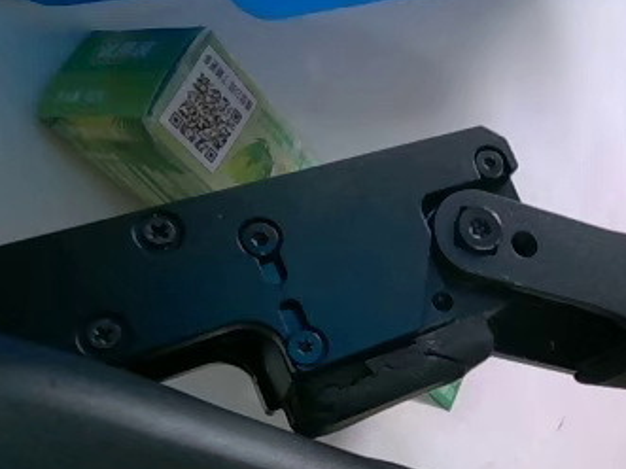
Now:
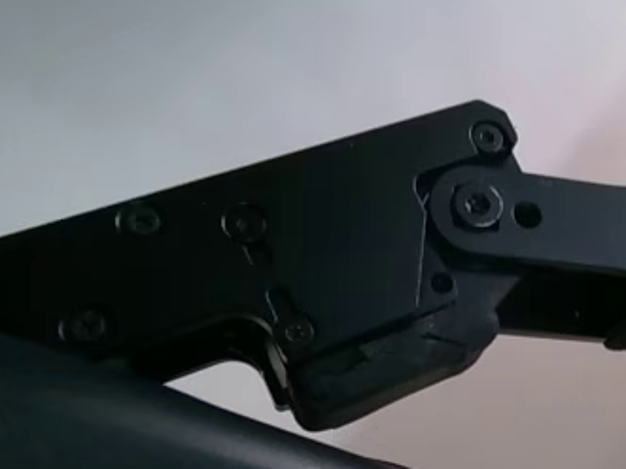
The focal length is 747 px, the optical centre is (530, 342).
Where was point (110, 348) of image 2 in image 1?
on the gripper
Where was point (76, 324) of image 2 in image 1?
on the gripper
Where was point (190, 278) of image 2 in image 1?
on the gripper
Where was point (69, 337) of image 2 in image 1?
on the gripper
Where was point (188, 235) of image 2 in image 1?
on the gripper
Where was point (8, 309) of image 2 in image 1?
on the gripper
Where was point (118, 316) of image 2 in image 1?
on the gripper
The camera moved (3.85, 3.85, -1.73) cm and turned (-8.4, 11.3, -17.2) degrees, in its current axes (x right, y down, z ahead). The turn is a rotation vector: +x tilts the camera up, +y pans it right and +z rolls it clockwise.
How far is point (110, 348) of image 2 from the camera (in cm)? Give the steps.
Same point in image 1: it moves with the camera, so can't triangulate
Depth by eye ≈ 6.8 cm
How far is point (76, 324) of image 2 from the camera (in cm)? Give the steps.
Same point in image 1: it moves with the camera, so can't triangulate
Depth by eye ≈ 6.7 cm
